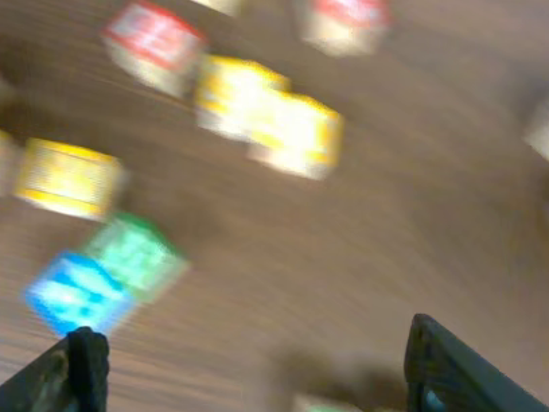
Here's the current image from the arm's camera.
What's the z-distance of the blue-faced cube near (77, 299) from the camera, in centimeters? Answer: 20.3 centimeters or so.
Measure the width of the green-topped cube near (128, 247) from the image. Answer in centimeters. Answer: My estimate is 3.0 centimeters.
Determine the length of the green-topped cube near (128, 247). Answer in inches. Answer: I make the green-topped cube near (128, 247) about 1.9 inches.
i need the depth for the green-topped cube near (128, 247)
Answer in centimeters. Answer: Estimated at 21.1 centimeters.
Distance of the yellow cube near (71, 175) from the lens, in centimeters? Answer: 21.8 centimeters.
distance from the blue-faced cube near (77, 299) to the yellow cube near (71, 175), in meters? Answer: 0.061 meters or so.
